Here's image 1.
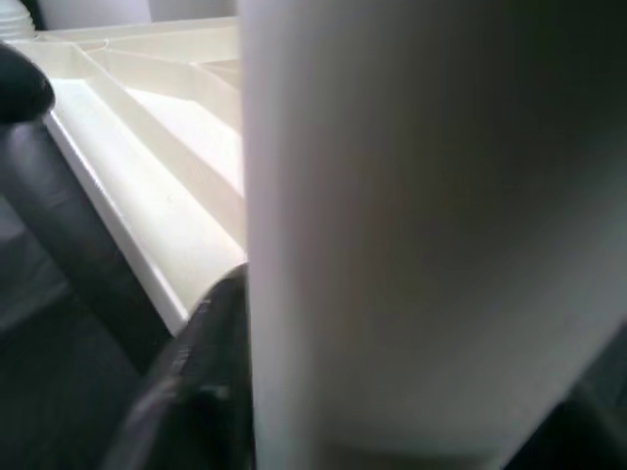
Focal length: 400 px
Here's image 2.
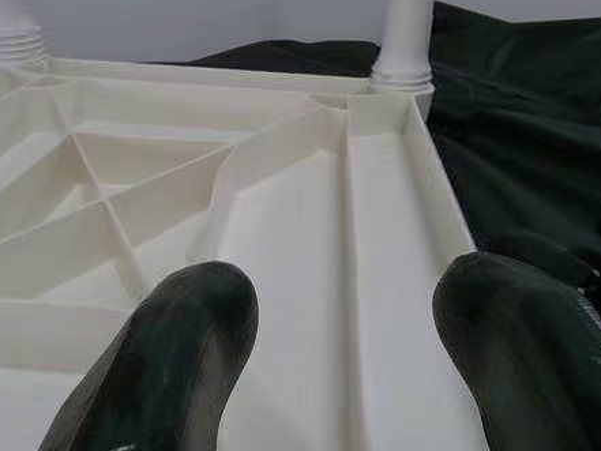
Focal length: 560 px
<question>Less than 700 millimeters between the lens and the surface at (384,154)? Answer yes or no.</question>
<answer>yes</answer>
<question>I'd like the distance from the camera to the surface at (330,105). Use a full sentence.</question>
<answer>Looking through the camera, the surface at (330,105) is about 395 millimeters away.</answer>
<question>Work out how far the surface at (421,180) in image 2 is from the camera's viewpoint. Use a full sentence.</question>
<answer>The camera is separated from the surface at (421,180) in image 2 by 296 millimeters.</answer>
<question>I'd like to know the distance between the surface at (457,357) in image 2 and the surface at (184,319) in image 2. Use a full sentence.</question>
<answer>The estimated distance from the surface at (184,319) in image 2 to the surface at (457,357) in image 2 is 48 millimeters.</answer>
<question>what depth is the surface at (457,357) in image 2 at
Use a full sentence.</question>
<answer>The depth of the surface at (457,357) in image 2 is 94 millimeters.</answer>
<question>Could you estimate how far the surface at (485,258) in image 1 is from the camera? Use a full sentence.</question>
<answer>The surface at (485,258) in image 1 sits 49 millimeters from the camera.</answer>
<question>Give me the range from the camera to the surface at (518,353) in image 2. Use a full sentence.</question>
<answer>The surface at (518,353) in image 2 sits 72 millimeters from the camera.</answer>
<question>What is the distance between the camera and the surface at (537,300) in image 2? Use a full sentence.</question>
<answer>The z-distance from the camera to the surface at (537,300) in image 2 is 73 millimeters.</answer>
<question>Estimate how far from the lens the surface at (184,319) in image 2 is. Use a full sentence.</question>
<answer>The distance from the camera to the surface at (184,319) in image 2 is 74 millimeters.</answer>
